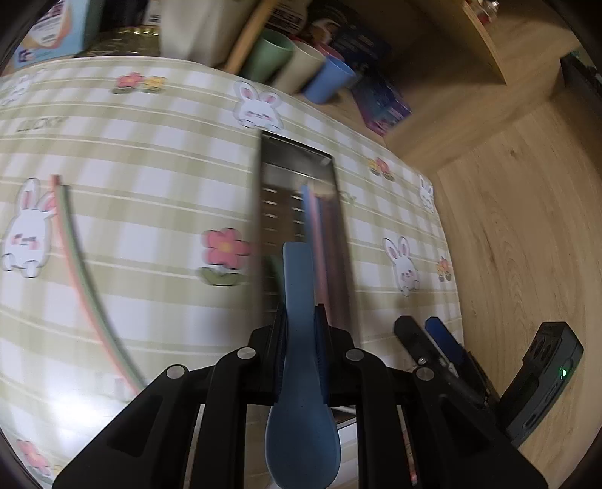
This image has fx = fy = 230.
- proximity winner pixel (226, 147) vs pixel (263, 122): pixel (226, 147)
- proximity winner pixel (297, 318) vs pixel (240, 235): pixel (297, 318)
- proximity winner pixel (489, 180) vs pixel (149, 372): pixel (149, 372)
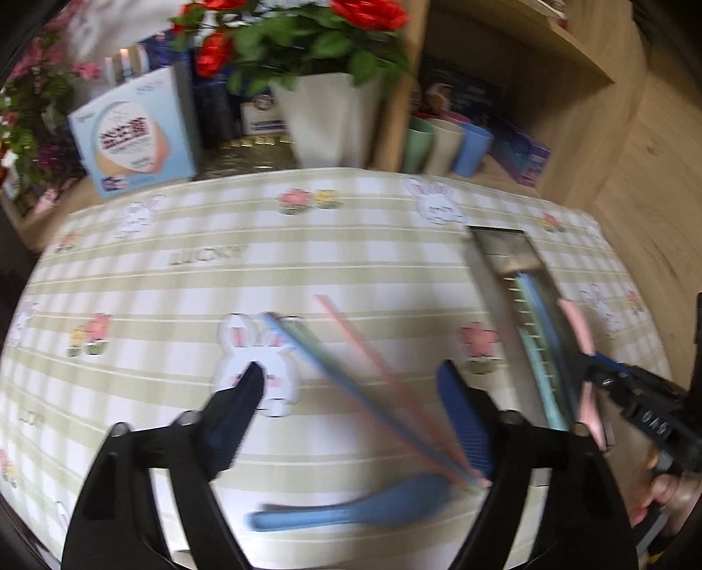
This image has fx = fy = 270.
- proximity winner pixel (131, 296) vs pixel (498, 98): pixel (131, 296)
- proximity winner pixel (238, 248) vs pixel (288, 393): pixel (288, 393)
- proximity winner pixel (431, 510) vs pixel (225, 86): pixel (431, 510)
